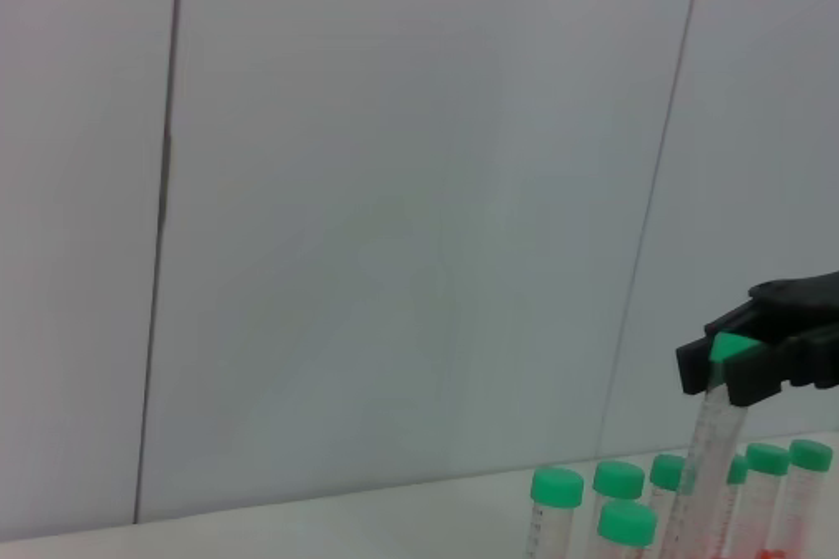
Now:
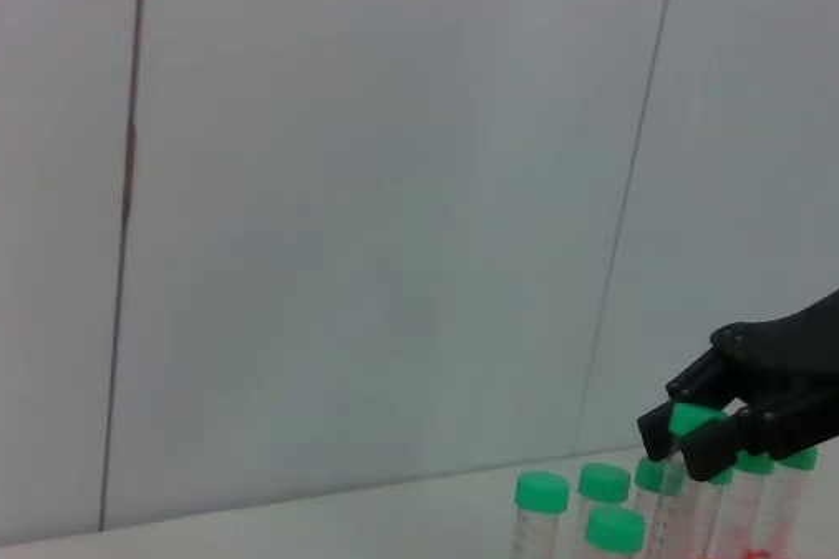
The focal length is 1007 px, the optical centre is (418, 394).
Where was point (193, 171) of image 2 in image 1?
[225, 177]
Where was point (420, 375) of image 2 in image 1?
[444, 377]
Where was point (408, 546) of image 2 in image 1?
[431, 543]
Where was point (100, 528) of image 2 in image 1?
[134, 521]
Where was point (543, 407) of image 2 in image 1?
[565, 409]
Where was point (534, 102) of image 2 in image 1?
[558, 109]
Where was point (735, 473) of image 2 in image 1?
[750, 473]
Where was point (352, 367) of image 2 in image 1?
[377, 368]
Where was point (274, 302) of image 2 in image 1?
[302, 304]
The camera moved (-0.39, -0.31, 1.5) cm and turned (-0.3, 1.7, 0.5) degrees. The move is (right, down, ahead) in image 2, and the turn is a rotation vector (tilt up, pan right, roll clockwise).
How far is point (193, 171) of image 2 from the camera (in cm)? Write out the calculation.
Match in image 1: (225, 177)
Lens distortion: small
With the camera's turn undone = (225, 177) rotated by (0.3, -1.7, -0.5) degrees = (192, 172)
Shift in x = 192 - 193 = -1 px, too small to triangulate
Estimated depth ~ 52.6 cm
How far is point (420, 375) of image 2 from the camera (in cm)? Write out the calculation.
Match in image 1: (444, 377)
Lens distortion: small
With the camera's turn undone = (444, 377) rotated by (0.3, -1.7, -0.5) degrees = (414, 372)
Shift in x = 414 - 420 = -6 px, too small to triangulate
Estimated depth ~ 67.5 cm
